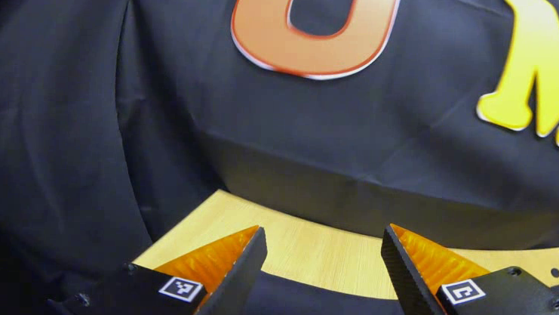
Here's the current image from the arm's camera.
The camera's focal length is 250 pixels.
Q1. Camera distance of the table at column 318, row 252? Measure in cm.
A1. 50.3 cm

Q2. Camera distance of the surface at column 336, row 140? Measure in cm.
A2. 39.4 cm

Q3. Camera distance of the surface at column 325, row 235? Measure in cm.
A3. 56.0 cm

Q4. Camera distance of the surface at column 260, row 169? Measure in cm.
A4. 48.2 cm

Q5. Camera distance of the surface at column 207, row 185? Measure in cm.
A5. 62.1 cm

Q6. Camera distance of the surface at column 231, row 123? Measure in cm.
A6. 44.1 cm

